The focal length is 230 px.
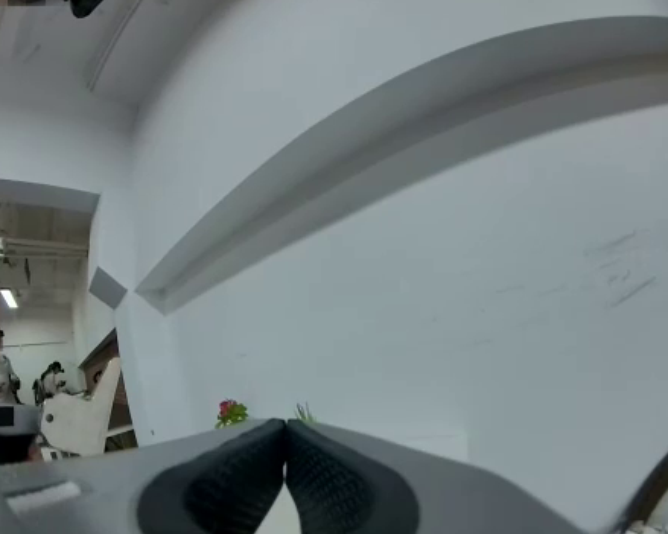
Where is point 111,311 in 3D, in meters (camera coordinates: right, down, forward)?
(-1.680, 0.282, 1.229)

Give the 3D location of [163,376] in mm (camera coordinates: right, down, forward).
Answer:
(-827, 526, 845)

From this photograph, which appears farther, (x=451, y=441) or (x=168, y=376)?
(x=168, y=376)

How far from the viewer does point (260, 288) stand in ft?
2.34

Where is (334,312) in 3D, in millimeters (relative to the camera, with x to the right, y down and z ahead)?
(2, 118, 593)

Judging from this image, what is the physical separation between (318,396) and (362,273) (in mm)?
355

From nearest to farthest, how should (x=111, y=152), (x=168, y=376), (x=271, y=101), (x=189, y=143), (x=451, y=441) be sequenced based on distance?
(x=451, y=441), (x=271, y=101), (x=189, y=143), (x=168, y=376), (x=111, y=152)

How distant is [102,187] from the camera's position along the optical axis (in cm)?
95.8

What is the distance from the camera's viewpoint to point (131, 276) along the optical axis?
0.91 meters

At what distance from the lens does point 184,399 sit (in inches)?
33.48

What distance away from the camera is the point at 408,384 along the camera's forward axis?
485 mm

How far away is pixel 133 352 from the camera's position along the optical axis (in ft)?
2.63

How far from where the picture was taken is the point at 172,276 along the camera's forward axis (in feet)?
3.07

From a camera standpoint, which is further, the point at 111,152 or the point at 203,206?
the point at 111,152

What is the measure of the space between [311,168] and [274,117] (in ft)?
0.54

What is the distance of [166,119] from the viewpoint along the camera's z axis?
37.60 inches

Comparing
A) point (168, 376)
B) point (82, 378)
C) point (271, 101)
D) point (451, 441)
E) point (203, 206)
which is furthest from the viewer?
point (82, 378)

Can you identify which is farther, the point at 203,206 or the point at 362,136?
the point at 203,206

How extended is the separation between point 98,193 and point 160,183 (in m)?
0.65

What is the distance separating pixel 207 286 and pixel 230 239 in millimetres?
229

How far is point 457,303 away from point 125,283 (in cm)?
136.9

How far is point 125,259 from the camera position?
3.001ft

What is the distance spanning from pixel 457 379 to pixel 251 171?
27.13 inches
